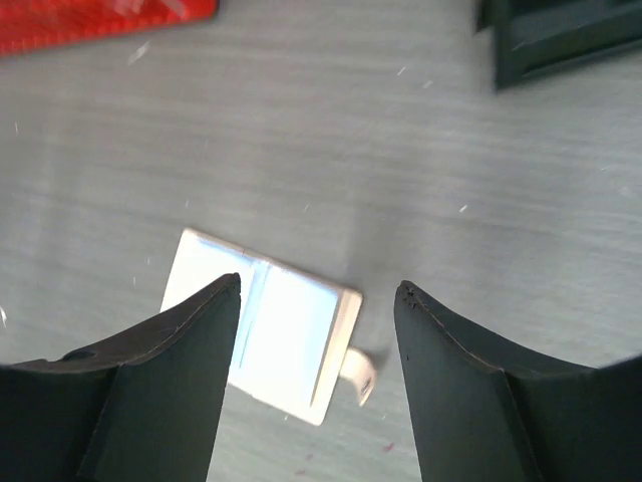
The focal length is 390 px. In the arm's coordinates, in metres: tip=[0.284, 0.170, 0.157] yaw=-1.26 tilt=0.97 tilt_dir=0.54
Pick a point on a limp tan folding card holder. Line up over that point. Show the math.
Limp tan folding card holder: at (293, 351)
Going straight down, the gripper lands at: (379, 277)
Gap right in the picture ≈ -0.063 m
Gap up in the picture ≈ -0.055 m
Picture right, in the arm's axes = (cos(yaw), sin(yaw)) = (cos(-1.26), sin(-1.26)) = (0.306, -0.952)
Picture up, in the arm's axes = (-sin(yaw), cos(yaw)) = (0.952, 0.306)
Move = gap right · picture right + gap up · picture up = -0.063 · (0.306, -0.952) + (-0.055) · (0.952, 0.306) = (-0.072, 0.043) m
New position = tip + move = (0.284, 0.170) + (-0.072, 0.043) = (0.212, 0.213) m
Length of the move = √((-0.072)² + 0.043²) = 0.084 m
Lined up before moving (within 0.02 m)? 0.084 ≥ 0.02, so no
